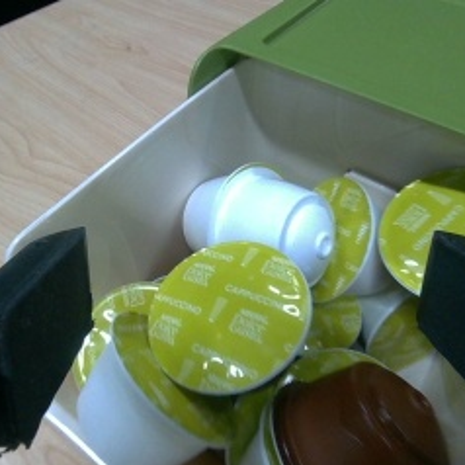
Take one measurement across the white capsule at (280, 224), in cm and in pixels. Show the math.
Real size ≈ 6.3 cm
Edges: (190, 196), (335, 241)
Size in pixels = √((335 − 190)² + (241 − 196)²) = 152 px
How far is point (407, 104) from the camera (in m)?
0.14
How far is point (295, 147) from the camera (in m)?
0.20
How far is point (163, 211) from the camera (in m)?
0.18
